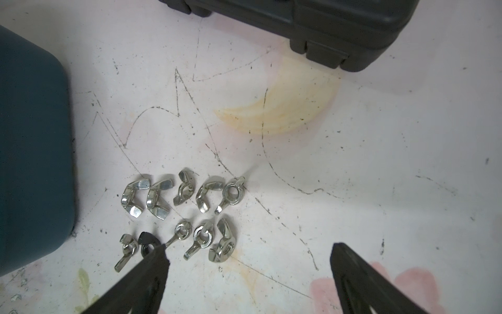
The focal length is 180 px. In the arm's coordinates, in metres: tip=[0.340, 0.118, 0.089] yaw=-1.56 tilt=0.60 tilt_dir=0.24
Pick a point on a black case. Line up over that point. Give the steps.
Black case: at (344, 32)
Spot straight below the gripper: (260, 220)
Gap right in the image ≈ 0.060 m
Gap up in the image ≈ 0.128 m
Image right, in the arm's axes = (cos(yaw), sin(yaw)) = (cos(-1.56), sin(-1.56)) = (0.011, -1.000)
Image up, in the arm's axes = (-sin(yaw), cos(yaw)) = (1.000, 0.011)
Move = gap right * image right + gap up * image up = 0.060 * (0.011, -1.000) + 0.128 * (1.000, 0.011) = (0.129, -0.059) m
Target = tip + move = (0.340, 0.118) + (0.129, -0.059) = (0.469, 0.059) m
Distance to move = sqrt(0.129^2 + (-0.059)^2) = 0.142 m
Lined up before moving (within 0.02 m)? 0.142 >= 0.02, so no
